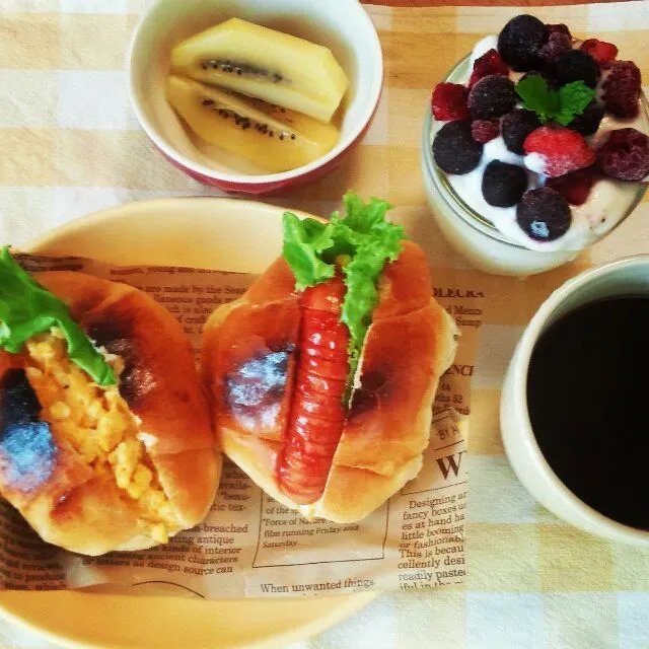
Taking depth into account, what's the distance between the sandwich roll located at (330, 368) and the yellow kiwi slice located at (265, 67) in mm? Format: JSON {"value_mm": 108}
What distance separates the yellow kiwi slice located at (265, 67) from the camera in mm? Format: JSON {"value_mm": 398}
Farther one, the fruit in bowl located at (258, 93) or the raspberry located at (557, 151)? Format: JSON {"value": "fruit in bowl"}
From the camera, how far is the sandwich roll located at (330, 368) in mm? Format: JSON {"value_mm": 356}
